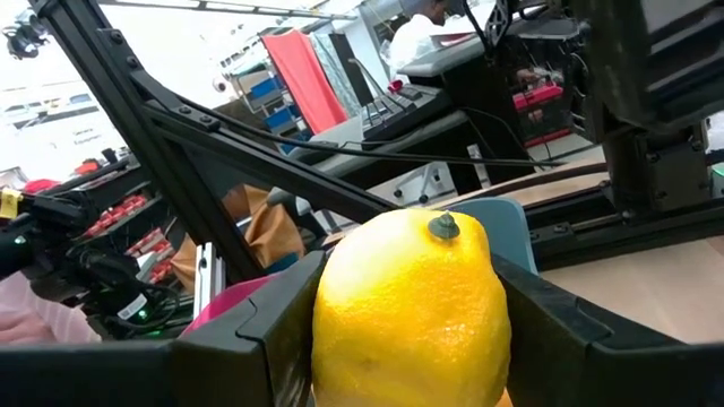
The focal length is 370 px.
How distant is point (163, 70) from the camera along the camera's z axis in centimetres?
337.3

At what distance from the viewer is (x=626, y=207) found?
0.264 metres

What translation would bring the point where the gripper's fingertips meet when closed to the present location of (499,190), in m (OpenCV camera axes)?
(0.142, -0.036, 0.307)

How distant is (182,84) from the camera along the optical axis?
3.554 metres

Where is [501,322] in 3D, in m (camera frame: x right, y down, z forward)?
(0.030, 0.026, 0.081)

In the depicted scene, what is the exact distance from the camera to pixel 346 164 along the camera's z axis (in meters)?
0.623

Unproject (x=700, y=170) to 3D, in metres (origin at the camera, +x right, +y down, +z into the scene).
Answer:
(0.212, -0.023, 0.229)

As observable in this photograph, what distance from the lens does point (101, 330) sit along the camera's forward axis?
1.519 feet

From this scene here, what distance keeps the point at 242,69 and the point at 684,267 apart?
4983 millimetres

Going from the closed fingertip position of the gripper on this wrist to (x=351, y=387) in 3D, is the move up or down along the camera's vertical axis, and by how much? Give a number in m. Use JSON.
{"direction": "down", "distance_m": 0.021}

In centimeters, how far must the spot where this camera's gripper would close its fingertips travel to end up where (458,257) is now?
2.9

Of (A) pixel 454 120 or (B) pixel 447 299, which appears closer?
(B) pixel 447 299

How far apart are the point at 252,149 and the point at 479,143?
42.4 cm

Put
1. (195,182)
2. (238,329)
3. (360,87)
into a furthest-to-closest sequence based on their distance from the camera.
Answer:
(360,87)
(195,182)
(238,329)

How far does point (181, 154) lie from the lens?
0.319 metres

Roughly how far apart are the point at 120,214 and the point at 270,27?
15.015 feet

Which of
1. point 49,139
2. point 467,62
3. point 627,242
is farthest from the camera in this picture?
point 49,139

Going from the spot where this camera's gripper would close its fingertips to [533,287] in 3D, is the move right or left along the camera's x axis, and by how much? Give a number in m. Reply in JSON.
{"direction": "right", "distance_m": 0.026}

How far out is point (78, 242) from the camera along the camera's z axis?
0.445 m

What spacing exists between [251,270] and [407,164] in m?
0.348

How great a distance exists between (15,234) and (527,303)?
529mm

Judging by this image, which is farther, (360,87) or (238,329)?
(360,87)

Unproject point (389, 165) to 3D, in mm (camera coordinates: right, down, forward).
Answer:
(41, -69, 620)

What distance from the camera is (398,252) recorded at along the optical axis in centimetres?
8.4

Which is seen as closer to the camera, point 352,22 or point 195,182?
point 195,182

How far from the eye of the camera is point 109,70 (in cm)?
29.2

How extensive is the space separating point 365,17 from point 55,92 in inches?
127.69
